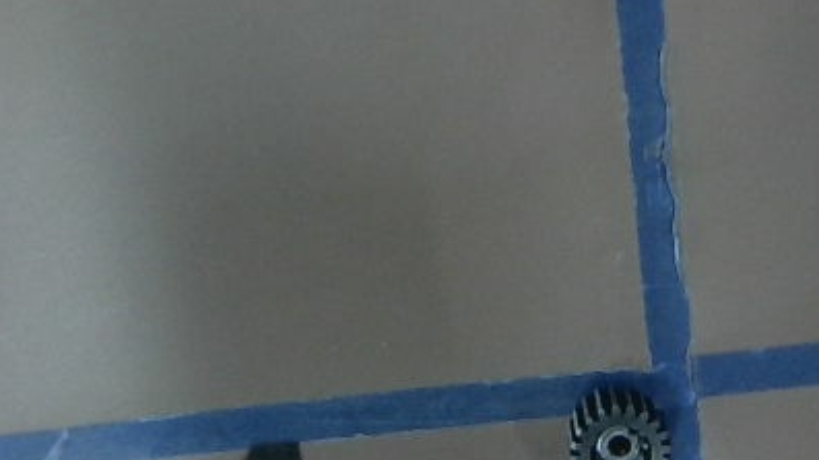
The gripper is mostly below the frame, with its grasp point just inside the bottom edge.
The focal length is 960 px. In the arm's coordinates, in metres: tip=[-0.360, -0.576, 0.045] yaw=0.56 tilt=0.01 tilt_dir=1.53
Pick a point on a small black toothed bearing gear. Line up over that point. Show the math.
Small black toothed bearing gear: pixel (619, 432)
Where the gripper would land: (569, 351)
Offset right in the image ≈ 0.010 m
Offset up in the image ≈ -0.016 m
Image right, in the arm's axes = (cos(yaw), sin(yaw)) = (cos(0.56), sin(0.56)) = (0.847, 0.531)
Image up, in the arm's axes = (-sin(yaw), cos(yaw)) = (-0.531, 0.847)
Move = offset right × image right + offset up × image up = 0.010 × (0.847, 0.531) + (-0.016) × (-0.531, 0.847) = (0.017, -0.008) m
New position = tip + move = (-0.360, -0.576) + (0.017, -0.008) = (-0.343, -0.584) m
Length of the move = √(0.017² + (-0.008)²) = 0.019 m
Lined up already (within 0.02 m)? 0.019 < 0.02, so yes
